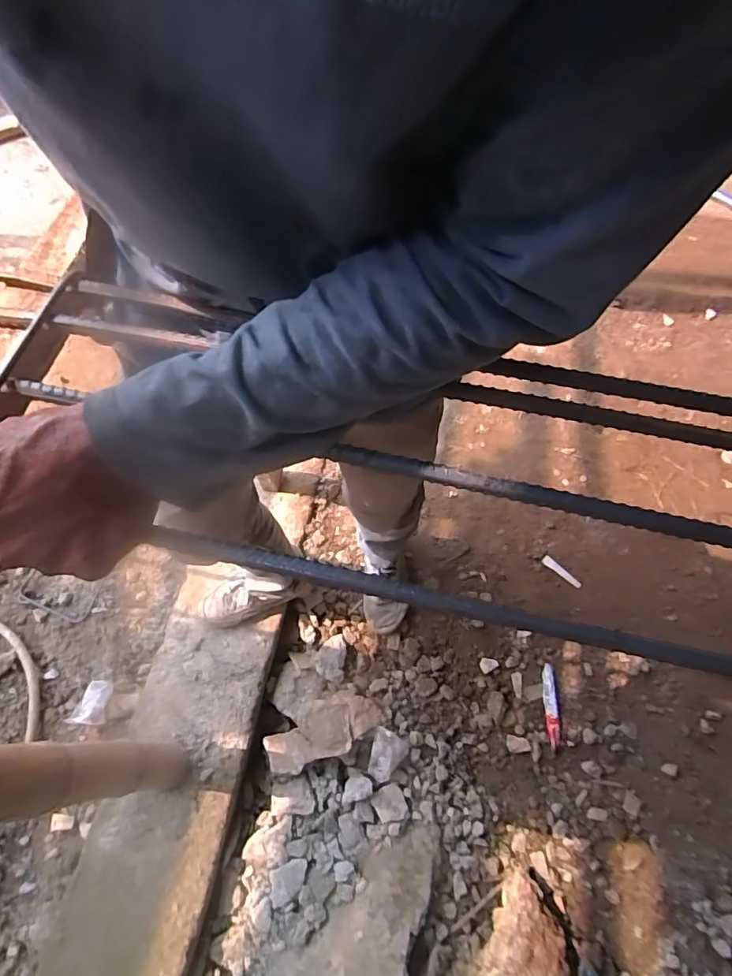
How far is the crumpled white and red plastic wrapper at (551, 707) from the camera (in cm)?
109.8
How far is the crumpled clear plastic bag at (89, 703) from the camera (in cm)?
108.6
